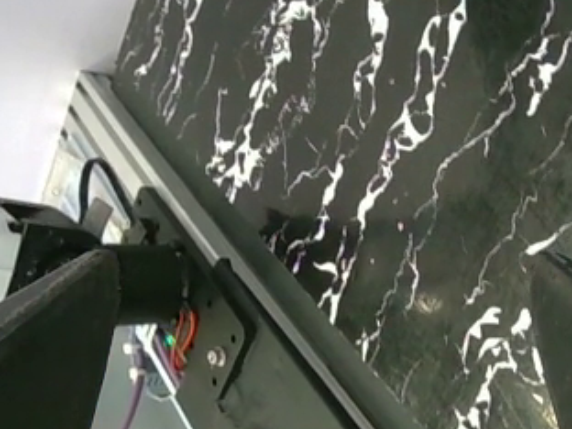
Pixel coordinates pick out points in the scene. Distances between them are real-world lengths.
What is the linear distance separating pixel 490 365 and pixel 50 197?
597 millimetres

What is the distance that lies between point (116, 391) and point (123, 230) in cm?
14.7

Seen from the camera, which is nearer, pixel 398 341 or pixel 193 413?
pixel 398 341

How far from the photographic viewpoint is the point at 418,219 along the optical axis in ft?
1.310

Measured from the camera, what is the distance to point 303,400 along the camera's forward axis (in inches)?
18.33

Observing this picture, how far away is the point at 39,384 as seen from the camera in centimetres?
11.3

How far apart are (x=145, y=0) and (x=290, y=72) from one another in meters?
0.245

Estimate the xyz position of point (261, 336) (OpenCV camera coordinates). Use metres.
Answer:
(-0.016, 0.083, 0.502)

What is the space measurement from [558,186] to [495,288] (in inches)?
2.41

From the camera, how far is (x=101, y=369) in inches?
5.68

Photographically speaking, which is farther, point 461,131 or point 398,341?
point 398,341

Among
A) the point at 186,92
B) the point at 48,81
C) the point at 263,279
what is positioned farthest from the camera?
the point at 48,81

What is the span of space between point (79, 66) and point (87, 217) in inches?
6.84

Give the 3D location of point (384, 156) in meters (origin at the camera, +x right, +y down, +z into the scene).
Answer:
(0.058, -0.034, 0.422)

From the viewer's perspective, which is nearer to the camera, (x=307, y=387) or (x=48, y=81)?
(x=307, y=387)

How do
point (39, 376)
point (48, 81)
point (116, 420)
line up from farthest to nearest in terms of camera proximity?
1. point (48, 81)
2. point (116, 420)
3. point (39, 376)

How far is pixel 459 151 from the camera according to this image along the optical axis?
14.90 inches

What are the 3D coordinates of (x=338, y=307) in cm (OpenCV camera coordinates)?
(3.3, 5.7, 44.8)

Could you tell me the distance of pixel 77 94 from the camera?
0.777 metres

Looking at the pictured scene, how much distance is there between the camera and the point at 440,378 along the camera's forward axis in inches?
15.09

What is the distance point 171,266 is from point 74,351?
43.2 centimetres

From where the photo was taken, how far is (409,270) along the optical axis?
403mm

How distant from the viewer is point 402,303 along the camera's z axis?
1.335 feet
